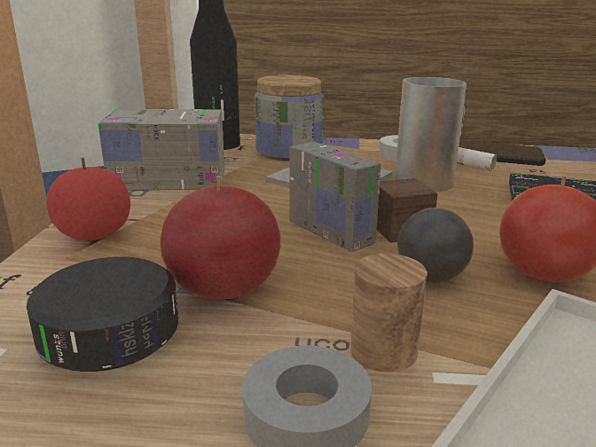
**Question:** Between the box seen at [163, 147] and the jar seen at [287, 113], how far is it? Answer in metres.
**Answer:** 0.167

**Question:** Estimate the true distance between the ball seen at [437, 243] and the battery seen at [476, 159]. Answer in metres.
**Answer:** 0.329

**Question:** Need depth of point [569, 399] from the camera. Answer in metres.
**Answer:** 0.292

**Question:** How far off is the ball seen at [437, 243] from whoever took this picture? Answer in metres.
**Answer:** 0.383

**Question:** Distance of point [569, 399] relative to point [215, 317]? Answer in metres.
**Answer:** 0.222

**Question:** The battery seen at [476, 159] vs the box seen at [163, 147]: how much deeper into the scene is the first? Answer in metres.
**Answer:** 0.092

